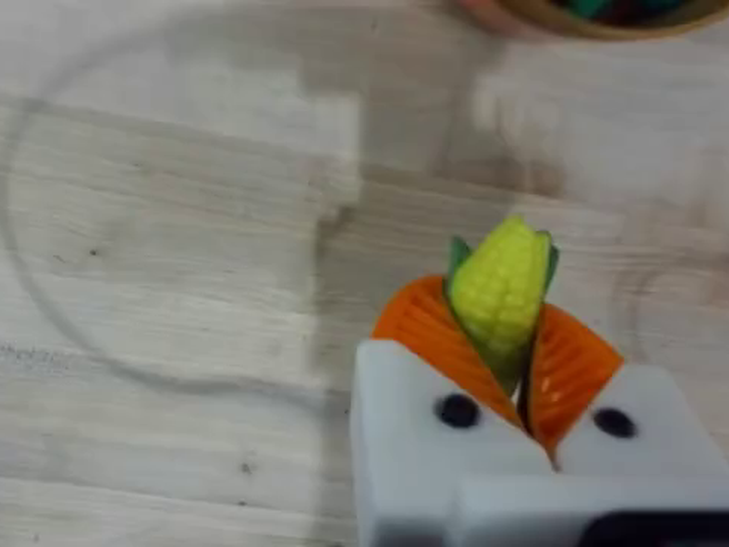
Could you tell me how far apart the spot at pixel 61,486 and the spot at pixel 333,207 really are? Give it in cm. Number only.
24.7

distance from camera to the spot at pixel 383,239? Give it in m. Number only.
0.314

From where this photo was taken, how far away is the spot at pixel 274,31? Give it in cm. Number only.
27.6

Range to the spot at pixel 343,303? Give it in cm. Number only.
32.3

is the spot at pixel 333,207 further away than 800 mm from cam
No.

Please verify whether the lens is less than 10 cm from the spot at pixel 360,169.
No.

